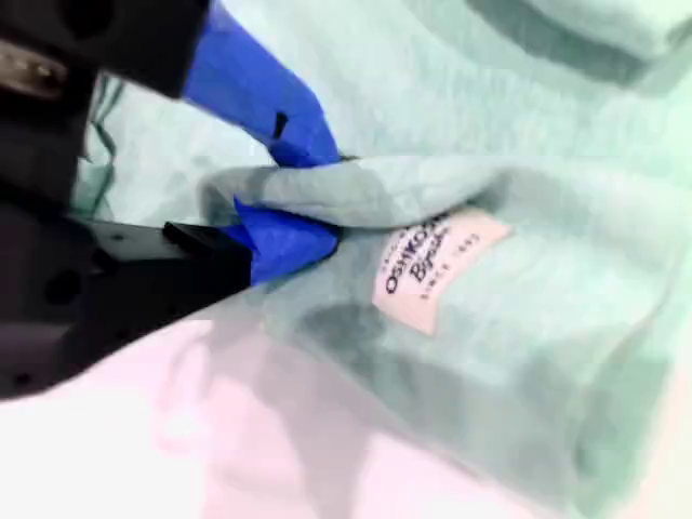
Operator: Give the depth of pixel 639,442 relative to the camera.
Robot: about 8.3 centimeters
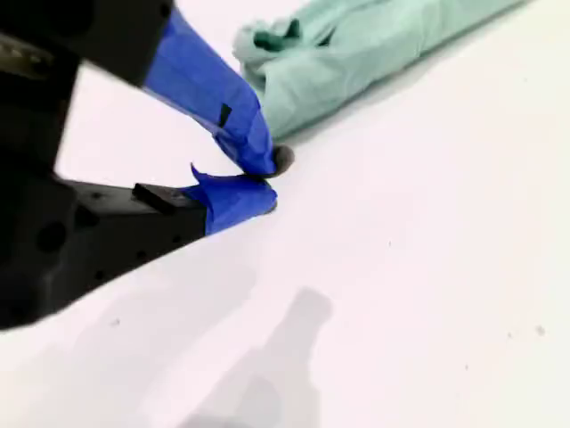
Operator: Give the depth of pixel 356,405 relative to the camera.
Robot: about 14.1 centimeters
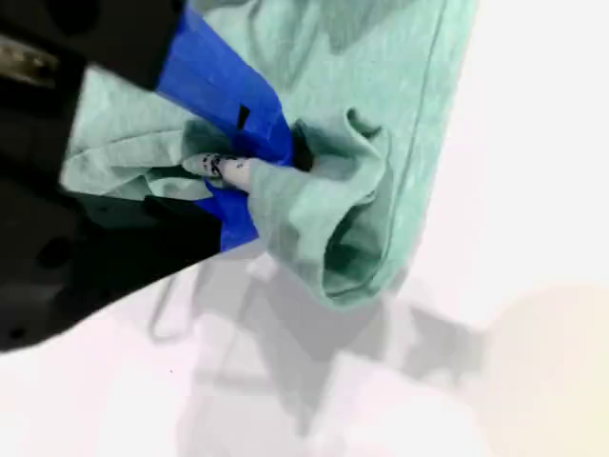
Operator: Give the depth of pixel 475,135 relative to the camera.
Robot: about 12.3 centimeters
